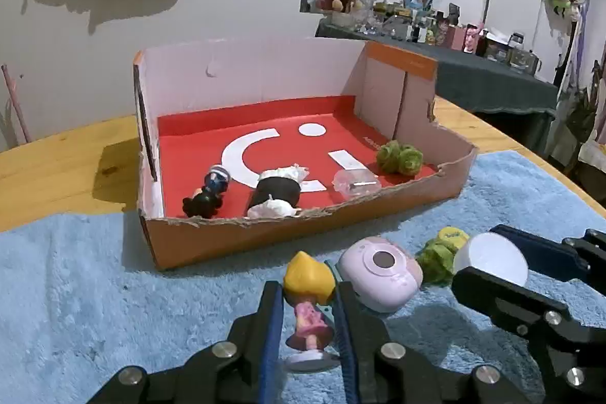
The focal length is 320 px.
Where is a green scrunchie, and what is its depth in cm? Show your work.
Position in the image: (400, 158)
Endpoints: (376, 155), (423, 161)
Size in the image = sqrt((423 - 376)^2 + (161 - 155)^2) = 47 px
Real size: about 4.4 cm
Depth = focal length * real size / size in the image = 320 * 4.4 / 47 = 30.0 cm
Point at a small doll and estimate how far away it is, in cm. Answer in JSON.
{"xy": [309, 307], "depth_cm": 11.5}
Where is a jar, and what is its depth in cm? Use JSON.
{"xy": [495, 258], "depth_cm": 12.8}
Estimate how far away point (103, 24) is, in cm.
85.4
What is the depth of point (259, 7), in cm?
110.5
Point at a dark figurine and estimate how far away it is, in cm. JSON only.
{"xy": [208, 197], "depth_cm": 21.9}
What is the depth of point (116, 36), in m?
0.91
